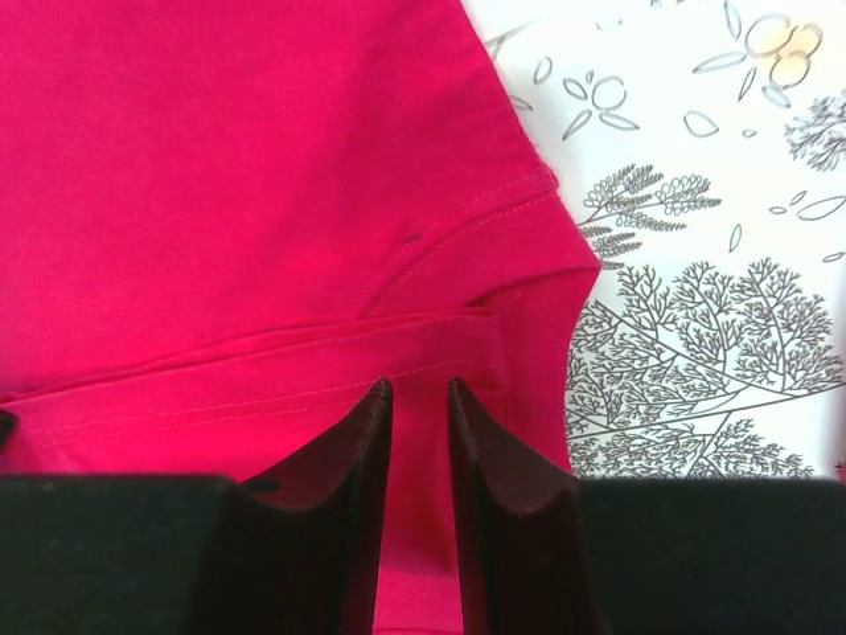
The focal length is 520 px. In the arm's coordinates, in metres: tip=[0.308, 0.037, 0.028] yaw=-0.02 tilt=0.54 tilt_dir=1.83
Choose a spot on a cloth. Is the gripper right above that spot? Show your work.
Cloth: at (274, 205)
Going straight down, the gripper lands at: (425, 372)
Error right in the image: about -0.045 m
Error up in the image: about 0.050 m
Image right, in the arm's axes = (cos(yaw), sin(yaw)) = (cos(-0.02), sin(-0.02)) = (1.000, -0.020)
Image up, in the arm's axes = (-sin(yaw), cos(yaw)) = (0.020, 1.000)
Move = error right * image right + error up * image up = -0.045 * (1.000, -0.020) + 0.050 * (0.020, 1.000) = (-0.044, 0.051) m
Target = tip + move = (0.308, 0.037) + (-0.044, 0.051) = (0.264, 0.088) m
Distance to move = sqrt((-0.044)^2 + 0.051^2) = 0.067 m
Lined up (within 0.02 m)? 0.067 >= 0.02, so no
